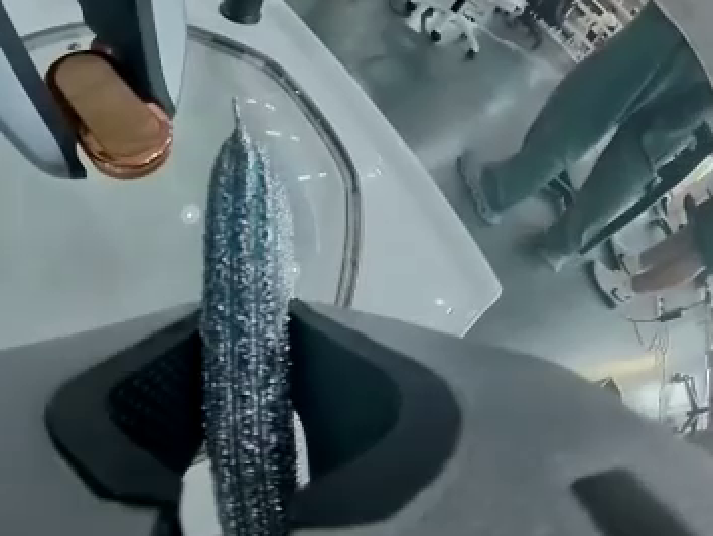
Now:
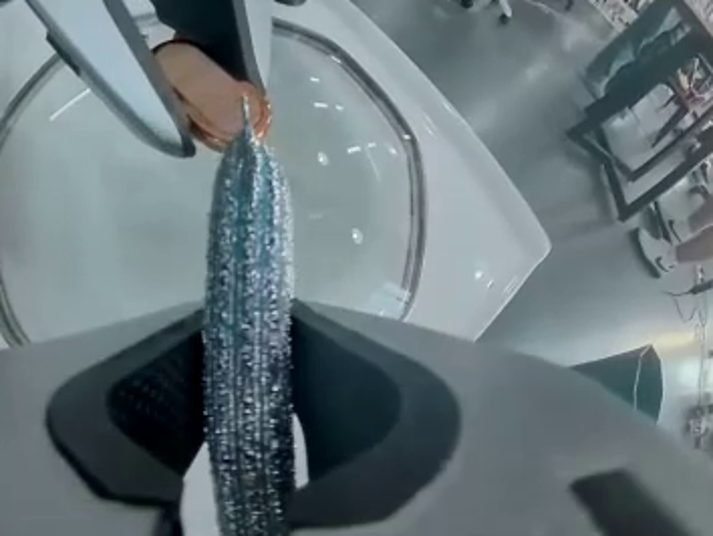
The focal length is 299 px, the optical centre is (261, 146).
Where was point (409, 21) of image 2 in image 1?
[377, 52]
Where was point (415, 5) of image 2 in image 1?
[385, 36]
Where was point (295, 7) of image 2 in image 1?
[245, 26]
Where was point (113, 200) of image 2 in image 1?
[24, 218]
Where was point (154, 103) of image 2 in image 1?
[34, 121]
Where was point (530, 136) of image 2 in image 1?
[491, 169]
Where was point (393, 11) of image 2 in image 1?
[361, 41]
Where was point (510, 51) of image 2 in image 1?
[476, 86]
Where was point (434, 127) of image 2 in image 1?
[379, 158]
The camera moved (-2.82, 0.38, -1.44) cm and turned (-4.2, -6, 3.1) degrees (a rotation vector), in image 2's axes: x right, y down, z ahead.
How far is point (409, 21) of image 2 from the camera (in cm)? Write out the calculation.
Match in image 1: (377, 52)
Lens distortion: too large to triangulate
Depth ≈ 140.2 cm
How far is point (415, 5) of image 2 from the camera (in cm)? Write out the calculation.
Match in image 1: (385, 36)
Lens distortion: too large to triangulate
Depth ≈ 149.6 cm
